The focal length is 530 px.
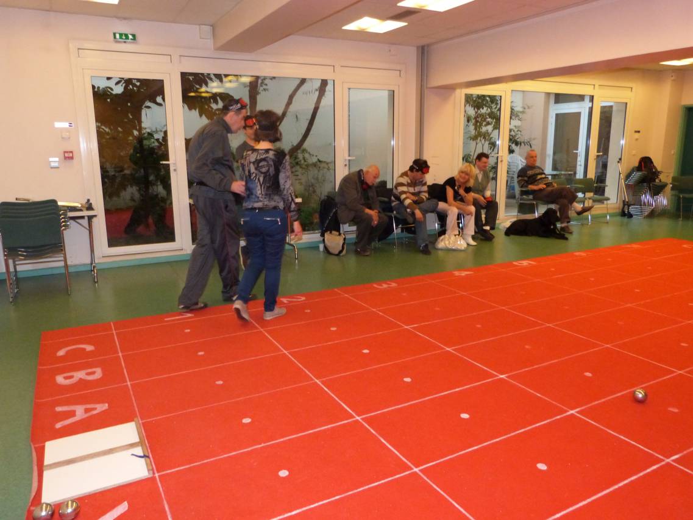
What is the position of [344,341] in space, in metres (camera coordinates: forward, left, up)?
(3.80, 0.01, -0.59)

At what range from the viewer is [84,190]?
20.2ft

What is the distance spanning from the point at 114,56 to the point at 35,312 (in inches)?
122

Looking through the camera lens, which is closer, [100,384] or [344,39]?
[100,384]

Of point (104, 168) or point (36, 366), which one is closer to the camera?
point (36, 366)

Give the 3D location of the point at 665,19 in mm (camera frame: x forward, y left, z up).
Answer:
(5176, -3117, 2354)

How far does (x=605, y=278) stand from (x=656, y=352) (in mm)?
2155

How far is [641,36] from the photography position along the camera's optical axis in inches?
212

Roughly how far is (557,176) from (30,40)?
935 cm

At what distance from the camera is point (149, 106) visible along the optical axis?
639 cm

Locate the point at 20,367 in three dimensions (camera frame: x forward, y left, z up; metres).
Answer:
(3.47, 2.14, -0.70)

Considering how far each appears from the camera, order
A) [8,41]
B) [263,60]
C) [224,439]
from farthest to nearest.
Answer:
1. [263,60]
2. [8,41]
3. [224,439]

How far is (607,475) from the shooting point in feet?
7.45

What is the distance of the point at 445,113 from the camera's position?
841 centimetres

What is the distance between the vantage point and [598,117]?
10.4 metres

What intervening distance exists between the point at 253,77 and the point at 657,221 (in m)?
7.82

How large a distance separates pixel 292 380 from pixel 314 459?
0.82m

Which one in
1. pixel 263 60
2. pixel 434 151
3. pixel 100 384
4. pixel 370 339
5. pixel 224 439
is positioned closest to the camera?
pixel 224 439

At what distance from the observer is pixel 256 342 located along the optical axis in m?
3.78

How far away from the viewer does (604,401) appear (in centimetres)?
291

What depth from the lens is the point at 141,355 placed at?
3.59 m

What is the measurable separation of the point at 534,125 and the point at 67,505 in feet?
34.5

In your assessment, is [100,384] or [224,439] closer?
[224,439]
